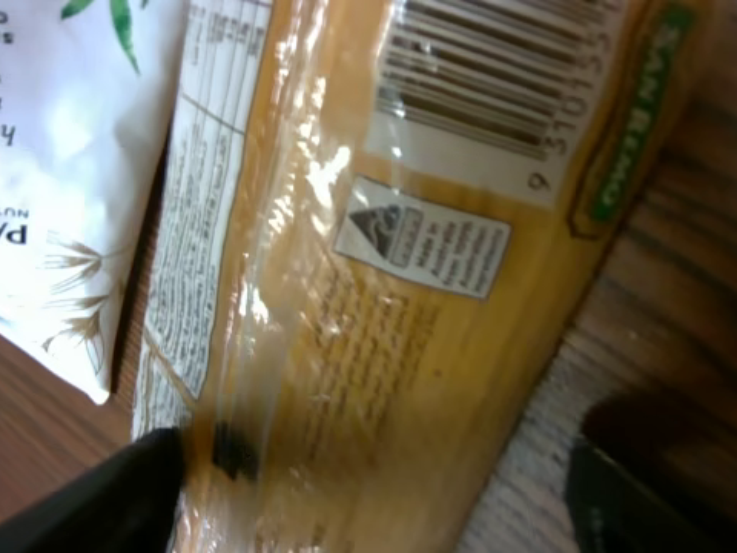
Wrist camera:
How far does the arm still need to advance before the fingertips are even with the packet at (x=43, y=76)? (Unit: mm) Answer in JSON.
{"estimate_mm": 37}
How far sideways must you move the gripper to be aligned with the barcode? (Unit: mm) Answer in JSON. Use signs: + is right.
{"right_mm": 14}
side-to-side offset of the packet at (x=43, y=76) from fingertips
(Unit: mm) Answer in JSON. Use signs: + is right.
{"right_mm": -69}
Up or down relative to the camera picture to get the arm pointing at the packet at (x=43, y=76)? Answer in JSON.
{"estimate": "up"}
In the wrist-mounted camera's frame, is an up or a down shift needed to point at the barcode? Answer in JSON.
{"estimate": "up"}
